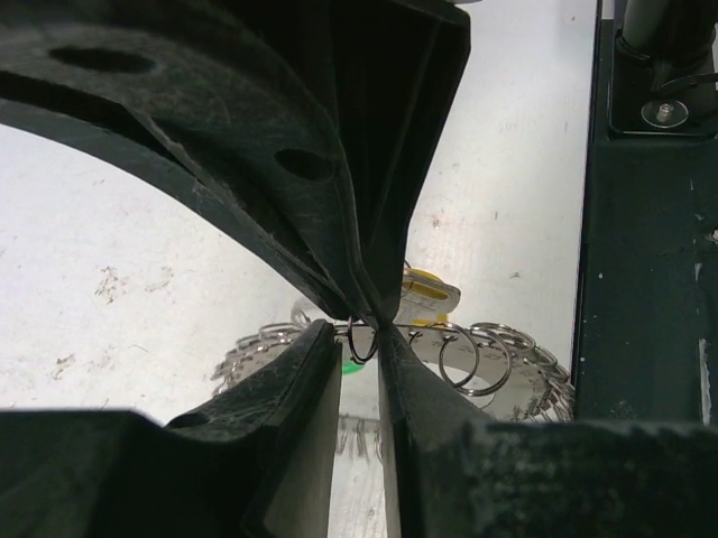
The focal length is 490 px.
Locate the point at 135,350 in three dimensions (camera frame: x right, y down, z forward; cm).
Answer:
(-16.3, 5.9, 35.6)

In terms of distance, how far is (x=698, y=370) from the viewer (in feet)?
0.848

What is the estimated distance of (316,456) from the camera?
0.337 ft

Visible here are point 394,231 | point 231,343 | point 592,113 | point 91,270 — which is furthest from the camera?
point 91,270

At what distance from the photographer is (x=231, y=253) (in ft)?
1.255

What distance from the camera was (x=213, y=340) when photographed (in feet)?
1.130

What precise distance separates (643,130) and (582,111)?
0.161 feet

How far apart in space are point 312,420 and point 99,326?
0.339 metres

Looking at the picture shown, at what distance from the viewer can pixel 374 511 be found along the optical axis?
26.2cm

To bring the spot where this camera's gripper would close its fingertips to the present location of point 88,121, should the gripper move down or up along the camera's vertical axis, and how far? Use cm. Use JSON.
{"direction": "up", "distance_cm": 3.9}

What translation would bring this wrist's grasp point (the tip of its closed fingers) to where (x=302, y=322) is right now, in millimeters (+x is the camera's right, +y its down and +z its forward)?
(-37, 17, 180)

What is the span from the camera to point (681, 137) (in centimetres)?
33.5

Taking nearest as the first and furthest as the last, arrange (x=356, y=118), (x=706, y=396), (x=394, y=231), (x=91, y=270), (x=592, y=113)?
(x=356, y=118) → (x=394, y=231) → (x=706, y=396) → (x=592, y=113) → (x=91, y=270)

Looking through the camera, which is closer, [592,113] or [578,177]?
[578,177]

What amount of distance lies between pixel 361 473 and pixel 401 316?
0.527 ft

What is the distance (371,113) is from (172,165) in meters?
0.041

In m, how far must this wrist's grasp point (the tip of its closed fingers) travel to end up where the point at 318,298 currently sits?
0.027

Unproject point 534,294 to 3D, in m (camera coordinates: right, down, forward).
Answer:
(0.112, 0.016, 0.305)

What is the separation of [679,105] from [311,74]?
38.3 centimetres

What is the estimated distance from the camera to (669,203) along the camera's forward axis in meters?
0.314

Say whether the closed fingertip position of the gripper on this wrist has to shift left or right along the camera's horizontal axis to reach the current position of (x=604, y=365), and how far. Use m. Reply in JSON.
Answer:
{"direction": "right", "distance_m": 0.141}

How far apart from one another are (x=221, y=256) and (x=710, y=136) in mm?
367

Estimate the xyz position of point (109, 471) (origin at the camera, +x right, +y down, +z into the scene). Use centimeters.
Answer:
(-1.7, 1.4, 3.3)

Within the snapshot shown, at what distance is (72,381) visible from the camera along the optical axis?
13.99 inches

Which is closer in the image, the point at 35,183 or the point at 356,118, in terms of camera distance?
the point at 356,118

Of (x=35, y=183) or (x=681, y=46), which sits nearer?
(x=681, y=46)

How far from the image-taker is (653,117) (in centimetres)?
34.7
